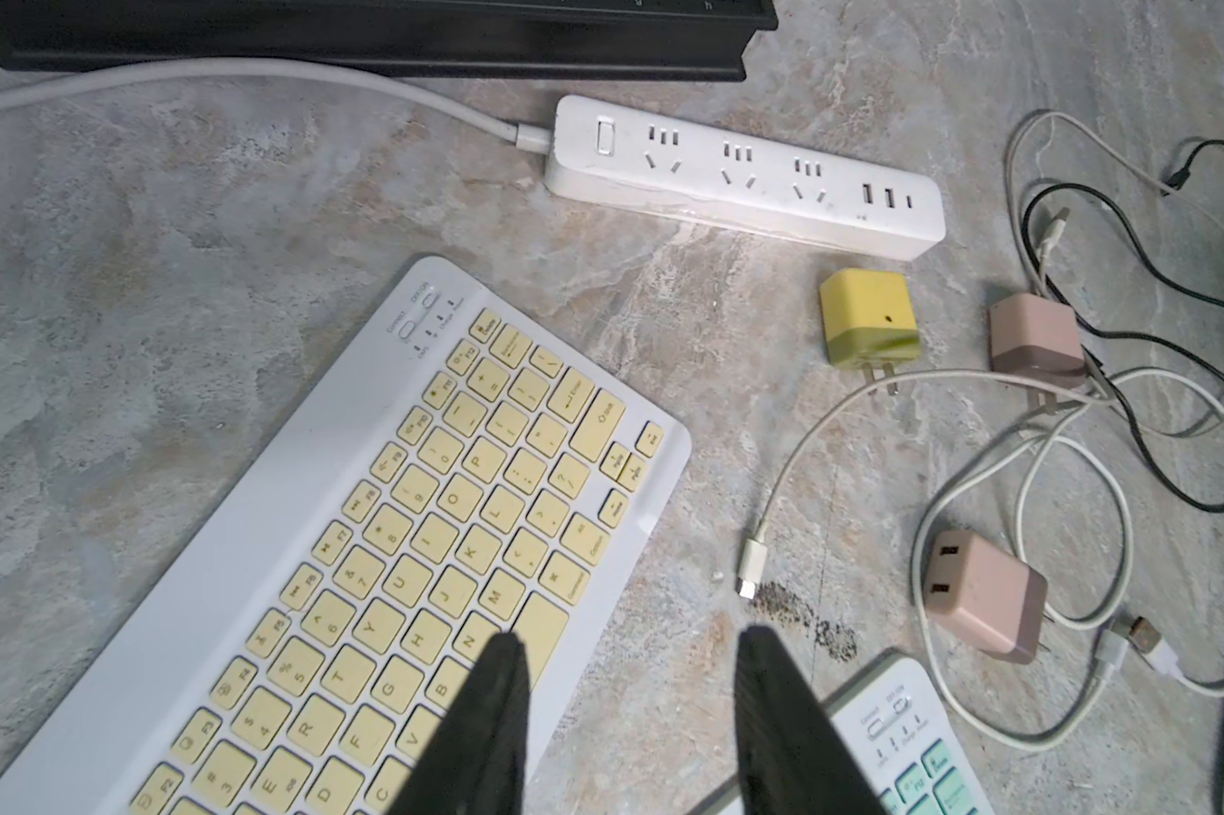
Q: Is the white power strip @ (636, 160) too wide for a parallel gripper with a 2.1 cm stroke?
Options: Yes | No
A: Yes
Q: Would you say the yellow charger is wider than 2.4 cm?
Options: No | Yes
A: Yes
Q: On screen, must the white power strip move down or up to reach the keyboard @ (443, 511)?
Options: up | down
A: down
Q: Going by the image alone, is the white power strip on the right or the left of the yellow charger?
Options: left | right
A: left
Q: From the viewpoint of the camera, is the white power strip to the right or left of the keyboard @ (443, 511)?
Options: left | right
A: right
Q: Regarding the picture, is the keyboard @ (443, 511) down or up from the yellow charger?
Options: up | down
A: down
